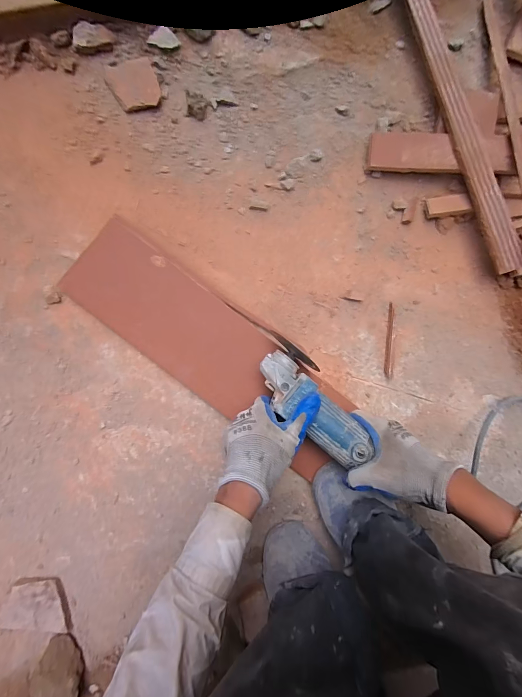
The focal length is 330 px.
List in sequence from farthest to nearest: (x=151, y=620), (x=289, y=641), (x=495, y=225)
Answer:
(x=495, y=225)
(x=151, y=620)
(x=289, y=641)

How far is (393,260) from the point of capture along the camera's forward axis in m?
0.53

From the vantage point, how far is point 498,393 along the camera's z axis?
51.6 centimetres

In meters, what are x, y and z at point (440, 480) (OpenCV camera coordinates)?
(0.202, 0.149, 0.367)

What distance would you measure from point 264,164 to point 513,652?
22.80 inches

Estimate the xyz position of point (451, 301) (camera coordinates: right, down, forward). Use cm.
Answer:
(30.3, -7.5, 52.1)

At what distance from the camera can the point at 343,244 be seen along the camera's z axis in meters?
0.52

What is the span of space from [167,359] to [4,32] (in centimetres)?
56.0

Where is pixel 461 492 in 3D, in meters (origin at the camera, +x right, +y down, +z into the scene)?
(0.225, 0.161, 0.366)

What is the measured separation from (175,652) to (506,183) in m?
0.70

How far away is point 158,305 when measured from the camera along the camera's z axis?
1.644ft

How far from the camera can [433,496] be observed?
368 millimetres

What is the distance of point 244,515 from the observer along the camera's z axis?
34.4 cm

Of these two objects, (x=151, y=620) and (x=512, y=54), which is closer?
(x=151, y=620)

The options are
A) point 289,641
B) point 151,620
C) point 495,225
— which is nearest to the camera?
point 289,641

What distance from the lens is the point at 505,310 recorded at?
523 millimetres

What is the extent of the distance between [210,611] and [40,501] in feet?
1.16

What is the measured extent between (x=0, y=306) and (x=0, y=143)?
0.27 meters

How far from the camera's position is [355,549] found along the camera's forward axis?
15.85 inches

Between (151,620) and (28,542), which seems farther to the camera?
(28,542)

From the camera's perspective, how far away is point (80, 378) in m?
0.51

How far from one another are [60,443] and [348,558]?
44.5cm

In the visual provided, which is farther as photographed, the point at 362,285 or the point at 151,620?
the point at 362,285
